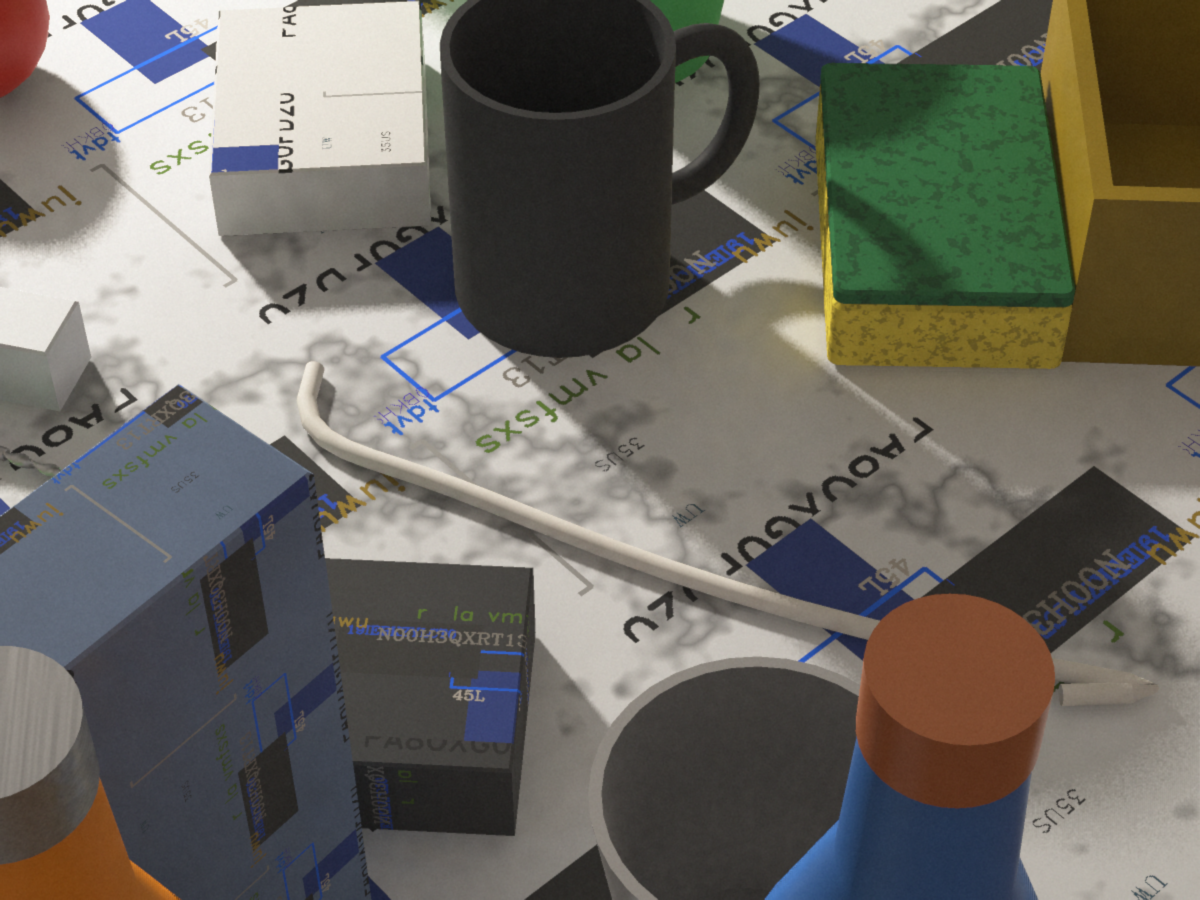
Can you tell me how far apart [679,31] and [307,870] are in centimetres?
29.2

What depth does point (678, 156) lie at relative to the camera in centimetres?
81.3

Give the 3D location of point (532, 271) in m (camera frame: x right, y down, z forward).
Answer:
(-0.021, -0.054, 0.721)

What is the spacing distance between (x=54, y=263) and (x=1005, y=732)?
489 millimetres

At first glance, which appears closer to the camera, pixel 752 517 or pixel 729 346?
pixel 752 517

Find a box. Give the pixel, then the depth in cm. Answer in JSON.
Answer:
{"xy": [320, 119], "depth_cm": 78.4}

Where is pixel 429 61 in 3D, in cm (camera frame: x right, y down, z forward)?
(-6.1, -13.9, 84.9)

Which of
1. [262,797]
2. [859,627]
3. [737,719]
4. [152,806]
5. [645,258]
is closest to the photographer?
[152,806]

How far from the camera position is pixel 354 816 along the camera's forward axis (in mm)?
573

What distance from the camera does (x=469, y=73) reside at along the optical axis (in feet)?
2.388

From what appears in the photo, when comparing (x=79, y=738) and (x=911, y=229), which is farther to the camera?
(x=911, y=229)

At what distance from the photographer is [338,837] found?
1.877ft

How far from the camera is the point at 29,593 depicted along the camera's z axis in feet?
1.517

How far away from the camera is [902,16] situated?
866 mm

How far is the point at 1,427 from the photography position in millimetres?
726

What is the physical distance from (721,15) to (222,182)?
0.207 m

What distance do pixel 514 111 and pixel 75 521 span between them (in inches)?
9.67

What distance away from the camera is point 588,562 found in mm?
689
